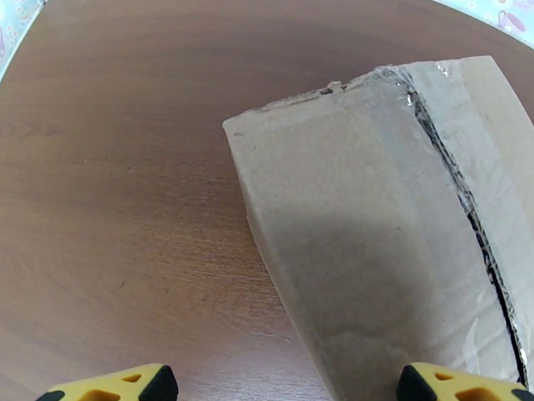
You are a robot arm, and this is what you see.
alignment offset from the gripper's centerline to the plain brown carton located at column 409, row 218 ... 3.5 cm to the right / 3.8 cm up
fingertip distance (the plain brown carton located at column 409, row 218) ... 6.0 cm
